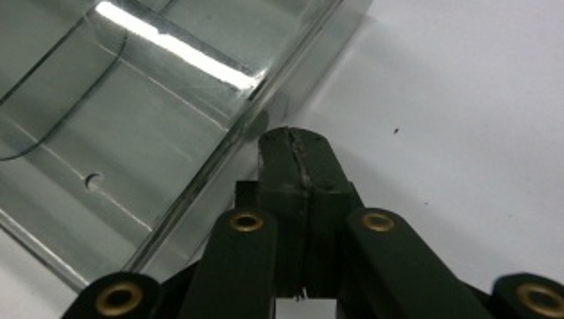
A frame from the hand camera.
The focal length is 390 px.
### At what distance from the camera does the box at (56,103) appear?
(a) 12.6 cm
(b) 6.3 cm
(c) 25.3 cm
(a)

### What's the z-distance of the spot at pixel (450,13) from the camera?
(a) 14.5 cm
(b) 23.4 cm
(a)

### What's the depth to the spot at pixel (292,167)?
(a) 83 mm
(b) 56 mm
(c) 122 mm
(a)

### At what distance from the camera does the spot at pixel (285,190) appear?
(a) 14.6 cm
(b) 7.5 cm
(b)

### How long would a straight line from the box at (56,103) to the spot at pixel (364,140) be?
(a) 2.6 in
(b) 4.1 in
(b)

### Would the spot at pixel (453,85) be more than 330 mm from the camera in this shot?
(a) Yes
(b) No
(b)

